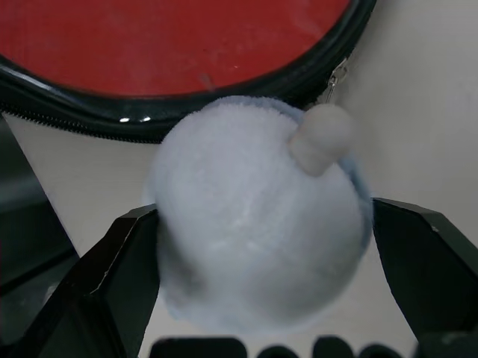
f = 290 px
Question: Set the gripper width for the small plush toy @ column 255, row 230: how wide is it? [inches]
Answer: 2.6

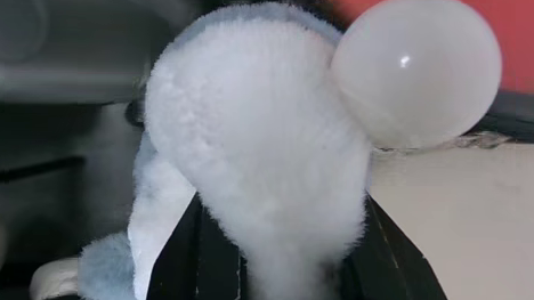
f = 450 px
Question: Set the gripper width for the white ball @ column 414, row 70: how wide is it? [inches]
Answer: 0.9

